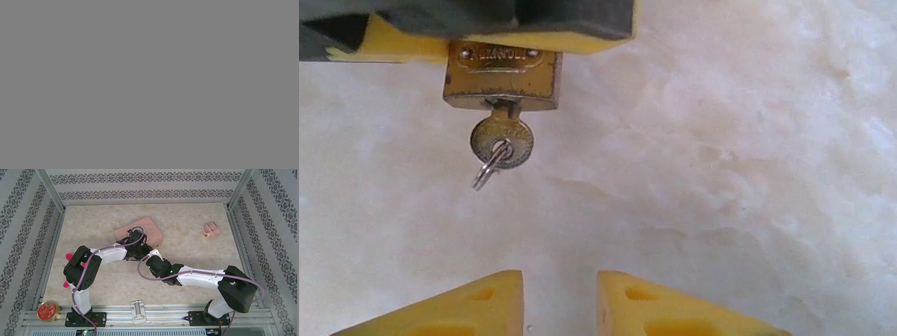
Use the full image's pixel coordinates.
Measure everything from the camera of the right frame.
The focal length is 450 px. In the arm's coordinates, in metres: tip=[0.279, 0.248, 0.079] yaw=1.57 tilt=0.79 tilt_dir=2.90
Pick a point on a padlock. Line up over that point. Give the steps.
Padlock: at (502, 79)
Going straight down, the gripper lands at: (512, 283)
Error right in the picture ≈ -0.013 m
Error up in the picture ≈ 0.049 m
Picture right, in the arm's axes = (cos(yaw), sin(yaw)) = (cos(1.57), sin(1.57)) = (0.001, 1.000)
Picture up, in the arm's axes = (-sin(yaw), cos(yaw)) = (-1.000, 0.001)
Move = error right × picture right + error up × picture up = -0.013 × (0.001, 1.000) + 0.049 × (-1.000, 0.001) = (-0.049, -0.013) m
Goal = tip + move = (0.279, 0.248) + (-0.049, -0.013) = (0.230, 0.235) m
Distance to move = √((-0.049)² + (-0.013)²) = 0.051 m
Already lined up (within 0.02 m)? 0.051 ≥ 0.02, so no
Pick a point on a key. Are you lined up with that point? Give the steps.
Key: at (502, 140)
Going straight down, the gripper lands at: (512, 283)
Error right in the picture ≈ -0.011 m
Error up in the picture ≈ 0.037 m
Picture right, in the arm's axes = (cos(yaw), sin(yaw)) = (cos(1.57), sin(1.57)) = (0.001, 1.000)
Picture up, in the arm's axes = (-sin(yaw), cos(yaw)) = (-1.000, 0.001)
Move = error right × picture right + error up × picture up = -0.011 × (0.001, 1.000) + 0.037 × (-1.000, 0.001) = (-0.037, -0.011) m
Goal = tip + move = (0.279, 0.248) + (-0.037, -0.011) = (0.242, 0.237) m
Distance to move = √((-0.037)² + (-0.011)²) = 0.039 m
Lined up (within 0.02 m)? 0.039 ≥ 0.02, so no
